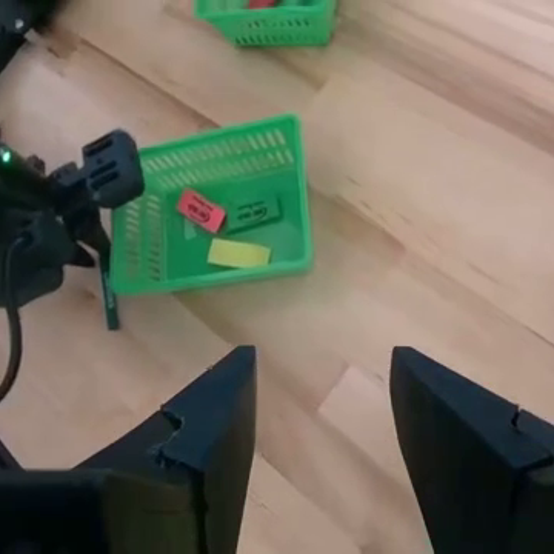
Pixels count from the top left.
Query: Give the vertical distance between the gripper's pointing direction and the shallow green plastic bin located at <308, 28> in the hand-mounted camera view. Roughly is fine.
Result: 10 centimeters up
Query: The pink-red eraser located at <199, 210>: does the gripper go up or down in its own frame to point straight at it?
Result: down
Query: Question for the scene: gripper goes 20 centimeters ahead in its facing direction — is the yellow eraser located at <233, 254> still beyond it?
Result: yep
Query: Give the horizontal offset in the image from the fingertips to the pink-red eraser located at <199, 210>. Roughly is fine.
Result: 8 centimeters to the left
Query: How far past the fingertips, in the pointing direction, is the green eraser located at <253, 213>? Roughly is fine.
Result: about 30 centimeters
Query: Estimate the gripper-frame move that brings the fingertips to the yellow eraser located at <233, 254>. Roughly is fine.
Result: 5 centimeters to the left; 6 centimeters down; 28 centimeters forward
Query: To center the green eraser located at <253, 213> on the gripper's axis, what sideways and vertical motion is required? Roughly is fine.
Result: 3 centimeters to the left; 4 centimeters down
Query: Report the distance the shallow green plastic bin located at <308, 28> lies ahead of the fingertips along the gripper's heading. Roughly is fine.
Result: about 35 centimeters
